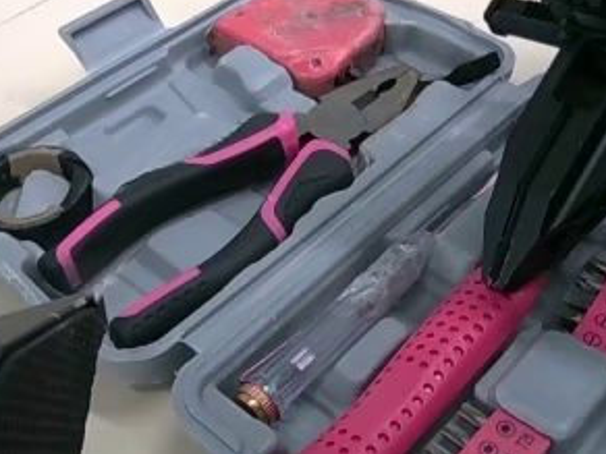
Who is nearer to the camera, pixel <191, 30> or pixel <13, 380>? Answer in a sentence. From the camera's viewpoint, the closer of pixel <191, 30> and pixel <13, 380> is pixel <13, 380>.
What's the distance from my viewpoint to pixel <84, 168> (millimetres)? Answer in a sentence. The depth of pixel <84, 168> is 285 millimetres.
Okay, pixel <351, 341> versus pixel <71, 110>: which one's closer to the camera? Answer in a sentence. Comparing how far pixel <351, 341> and pixel <71, 110> are from the camera, the nearer is pixel <351, 341>.
Can you tell me whether pixel <177, 390> or pixel <434, 17> is closer to the camera? Answer in a sentence. From the camera's viewpoint, the closer of pixel <177, 390> and pixel <434, 17> is pixel <177, 390>.
Work out how far pixel <191, 30> is from pixel <13, 380>. (in millimetres) Answer in a sentence. Between pixel <191, 30> and pixel <13, 380>, the distance is 282 millimetres.
how far is it pixel <71, 110> to pixel <177, 390>
(in millimetres) Answer in a sentence. The estimated distance from pixel <177, 390> to pixel <71, 110> is 138 millimetres.
